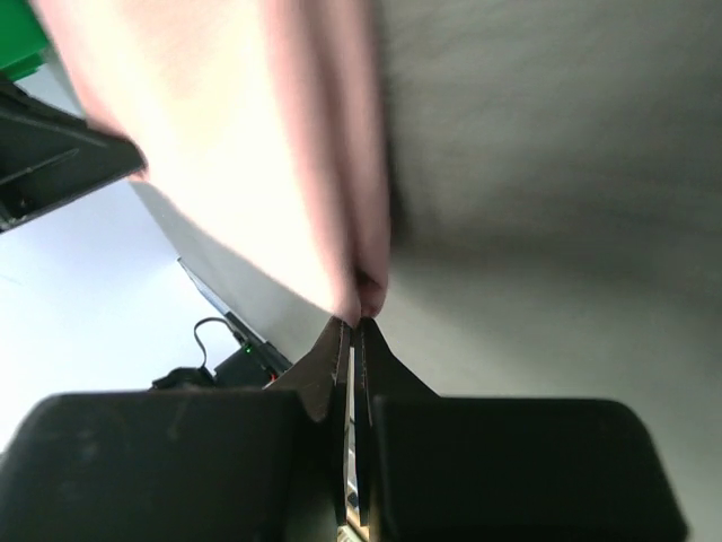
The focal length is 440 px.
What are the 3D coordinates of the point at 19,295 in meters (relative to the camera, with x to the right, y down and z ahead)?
(-0.524, 0.038, 0.667)

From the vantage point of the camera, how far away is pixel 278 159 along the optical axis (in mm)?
120

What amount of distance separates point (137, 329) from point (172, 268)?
12.8cm

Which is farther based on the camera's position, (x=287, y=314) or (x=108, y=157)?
(x=287, y=314)

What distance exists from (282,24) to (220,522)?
0.09 meters

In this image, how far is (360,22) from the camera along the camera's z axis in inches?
3.54

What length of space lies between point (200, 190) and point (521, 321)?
149 millimetres

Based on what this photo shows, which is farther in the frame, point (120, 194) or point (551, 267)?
point (120, 194)

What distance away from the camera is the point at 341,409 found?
0.225 feet

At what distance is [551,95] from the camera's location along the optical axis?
0.07 metres

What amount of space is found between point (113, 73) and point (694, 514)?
264 mm

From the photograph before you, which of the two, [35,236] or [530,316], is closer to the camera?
[530,316]

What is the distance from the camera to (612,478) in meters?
0.03

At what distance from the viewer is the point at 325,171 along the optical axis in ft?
0.37

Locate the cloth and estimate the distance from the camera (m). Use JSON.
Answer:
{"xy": [260, 147], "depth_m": 0.126}

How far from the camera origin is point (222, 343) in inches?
36.07

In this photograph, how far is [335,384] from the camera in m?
0.09

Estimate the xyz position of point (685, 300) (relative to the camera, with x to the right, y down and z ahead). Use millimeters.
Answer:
(54, 5, 74)
